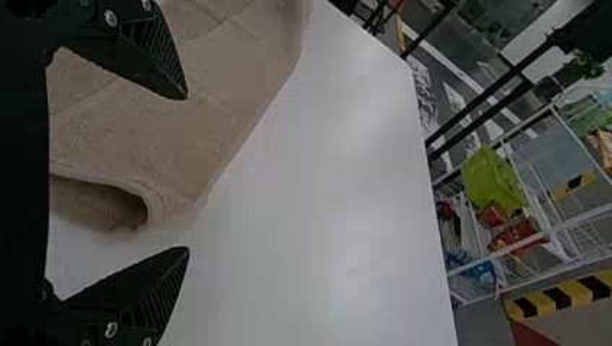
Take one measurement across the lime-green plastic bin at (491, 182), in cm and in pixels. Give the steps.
Real span ≈ 39.5 cm
Edges: (473, 153), (510, 216)
Span in the image = √((510 − 473)² + (216 − 153)²) = 73 px
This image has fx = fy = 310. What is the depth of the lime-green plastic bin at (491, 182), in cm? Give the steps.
Distance = focal length × real span ÷ span in the image = 310 × 39.5 ÷ 73 = 167.7 cm
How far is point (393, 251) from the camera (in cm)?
42.2
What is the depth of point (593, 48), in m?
1.644
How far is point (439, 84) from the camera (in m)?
4.238
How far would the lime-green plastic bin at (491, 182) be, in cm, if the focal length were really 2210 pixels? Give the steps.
Distance = focal length × real span ÷ span in the image = 2210 × 39.5 ÷ 73 = 1195.8 cm
